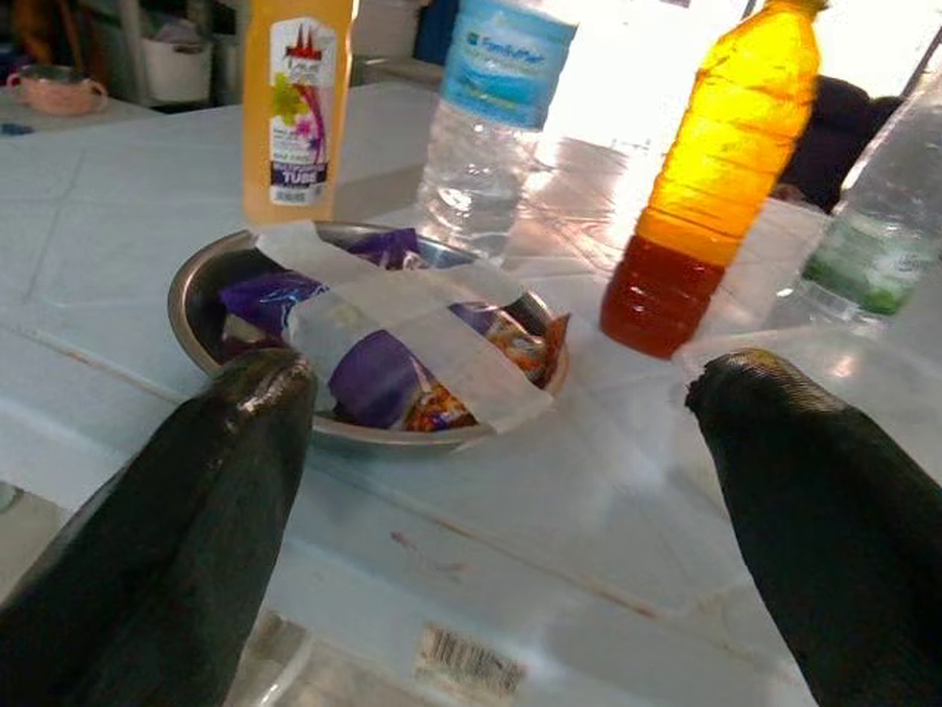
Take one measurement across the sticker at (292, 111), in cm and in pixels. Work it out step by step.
Real span ~ 2.9 cm
Opposite edges: (271, 111), (331, 111)
Apparent span = 331 - 271 = 60 px
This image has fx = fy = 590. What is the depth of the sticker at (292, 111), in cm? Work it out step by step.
Depth = focal length * real span / apparent span = 590 * 2.9 / 60 = 28.5 cm
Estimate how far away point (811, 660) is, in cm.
7.1
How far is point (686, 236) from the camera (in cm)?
30.7
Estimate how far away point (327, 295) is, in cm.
23.0
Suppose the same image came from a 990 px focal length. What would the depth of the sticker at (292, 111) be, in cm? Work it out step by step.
Depth = focal length * real span / apparent span = 990 * 2.9 / 60 = 47.9 cm
